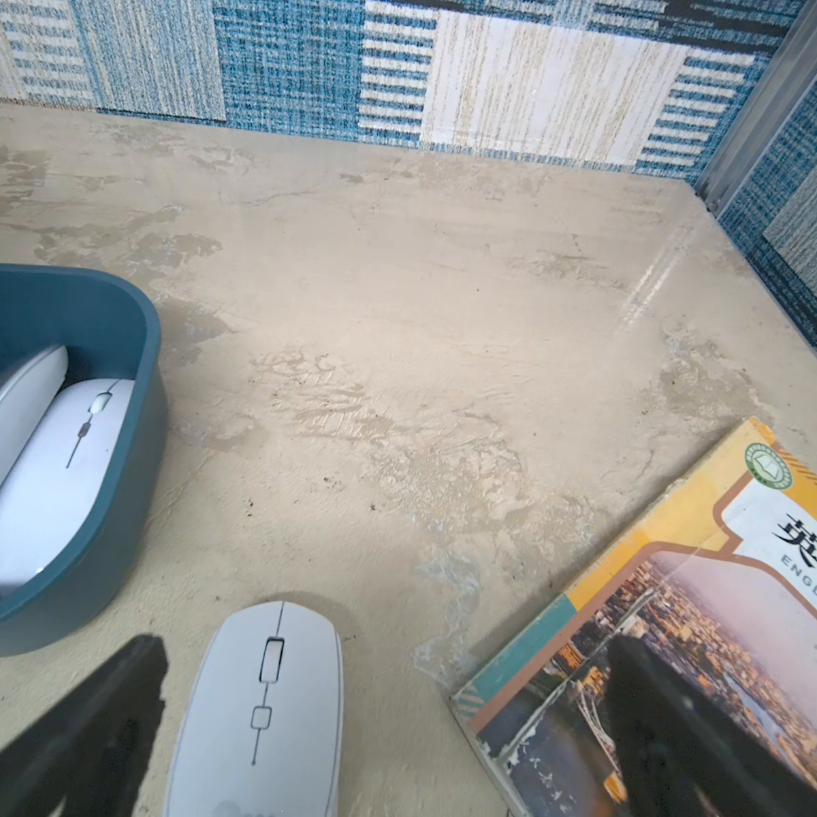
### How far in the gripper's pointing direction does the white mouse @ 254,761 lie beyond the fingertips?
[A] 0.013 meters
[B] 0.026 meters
B

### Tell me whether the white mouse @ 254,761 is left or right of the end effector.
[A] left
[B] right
A

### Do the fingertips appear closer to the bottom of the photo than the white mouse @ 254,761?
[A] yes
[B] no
B

